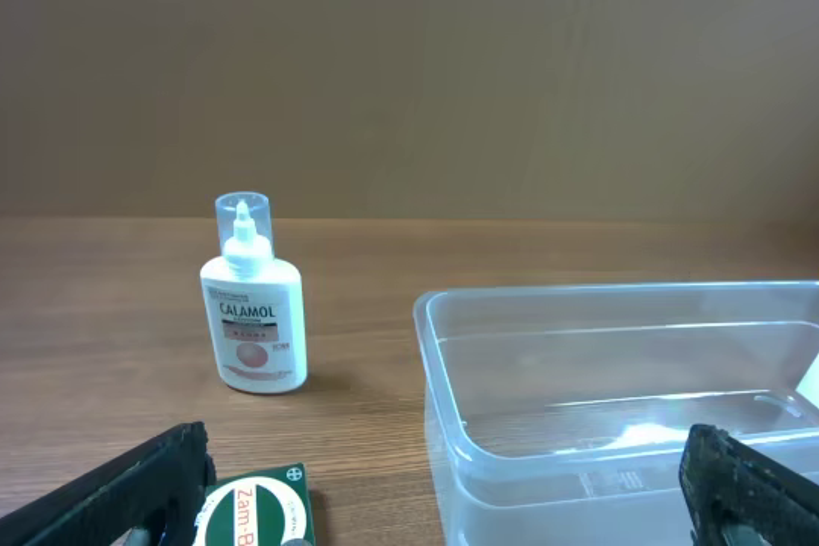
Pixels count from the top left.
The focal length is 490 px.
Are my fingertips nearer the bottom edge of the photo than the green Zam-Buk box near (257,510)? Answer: No.
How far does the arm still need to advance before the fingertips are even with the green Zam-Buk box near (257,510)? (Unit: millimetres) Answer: 92 millimetres.
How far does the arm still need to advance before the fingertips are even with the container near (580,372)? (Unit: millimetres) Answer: 211 millimetres.
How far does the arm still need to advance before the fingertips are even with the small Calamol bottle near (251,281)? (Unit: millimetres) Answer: 191 millimetres.
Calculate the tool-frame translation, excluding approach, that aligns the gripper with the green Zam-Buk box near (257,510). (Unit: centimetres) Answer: The alignment correction needed for the green Zam-Buk box near (257,510) in the gripper's own frame is 9.2 centimetres to the left and 13.5 centimetres down.
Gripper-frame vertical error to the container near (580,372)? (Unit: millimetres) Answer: The up/down move of the end effector in its own frame that lines it up with the container near (580,372) is 143 millimetres down.
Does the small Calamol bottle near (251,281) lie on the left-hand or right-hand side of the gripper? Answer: Left, I think.
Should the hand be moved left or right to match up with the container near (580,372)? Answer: Right, no doubt.
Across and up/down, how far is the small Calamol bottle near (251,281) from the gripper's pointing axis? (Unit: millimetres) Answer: It's 118 millimetres to the left and 61 millimetres down.
